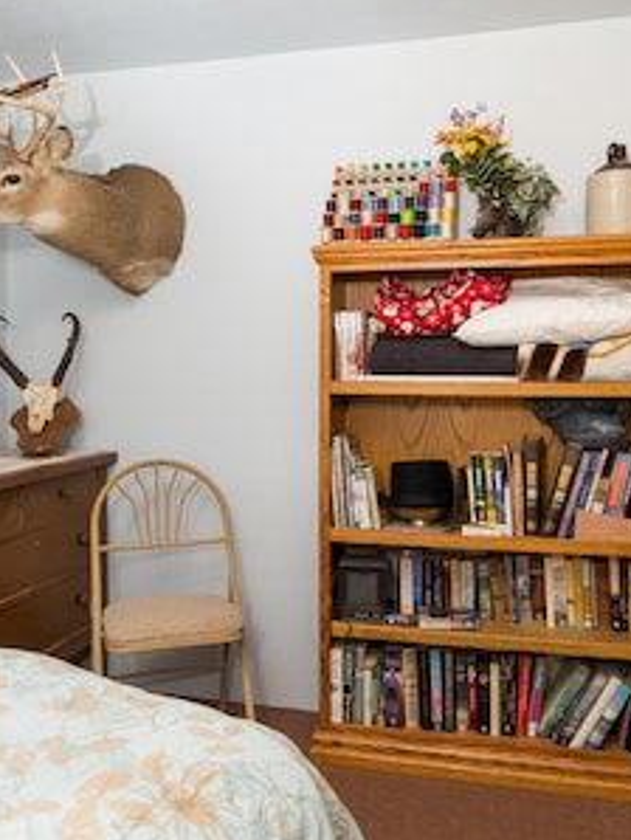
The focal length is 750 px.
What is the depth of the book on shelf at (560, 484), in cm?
226.6
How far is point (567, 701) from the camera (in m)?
2.238
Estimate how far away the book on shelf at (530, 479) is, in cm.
224.2
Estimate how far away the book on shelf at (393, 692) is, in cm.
234.2
